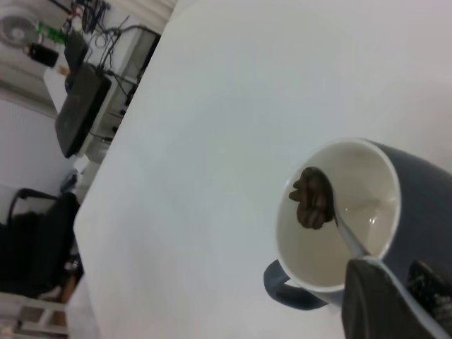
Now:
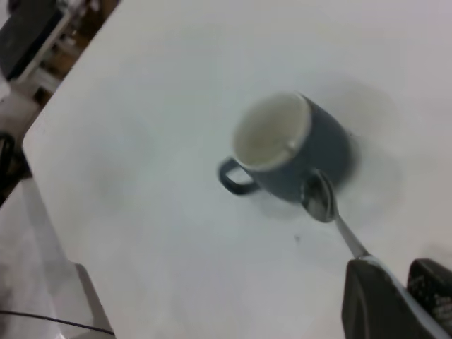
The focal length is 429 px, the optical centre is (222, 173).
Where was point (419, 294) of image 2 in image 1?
on the gripper
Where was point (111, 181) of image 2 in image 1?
[152, 273]
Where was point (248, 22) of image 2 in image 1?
[288, 50]
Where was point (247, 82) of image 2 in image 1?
[297, 127]
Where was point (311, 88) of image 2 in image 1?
[392, 123]
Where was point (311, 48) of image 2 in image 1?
[380, 65]
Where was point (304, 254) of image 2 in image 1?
out of view
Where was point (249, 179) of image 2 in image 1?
hidden
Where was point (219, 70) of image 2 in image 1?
[261, 116]
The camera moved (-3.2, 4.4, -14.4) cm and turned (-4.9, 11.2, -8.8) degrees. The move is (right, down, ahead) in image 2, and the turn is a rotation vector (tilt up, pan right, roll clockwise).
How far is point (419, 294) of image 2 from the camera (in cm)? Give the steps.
In image 1: it moves with the camera, so can't triangulate
Depth by eye ≈ 11.9 cm
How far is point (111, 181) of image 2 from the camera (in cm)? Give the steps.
In image 1: (152, 273)
Lens distortion: small
Corrected for the turn = (152, 273) rotated by (4.9, -11.2, 8.8) degrees = (51, 221)
Disparity in x = 51 − 111 = -60 px
Pixels from centre = 51 − 222 = -171 px
Depth = (focal length × move right − pixels from centre × move ahead) / disparity = (429 × (-3.2) − (-171) × (-14.4)) / (-60) = (-1372.8 − 2462.4) / (-60) = -3835.2 / (-60) = 63.9 cm
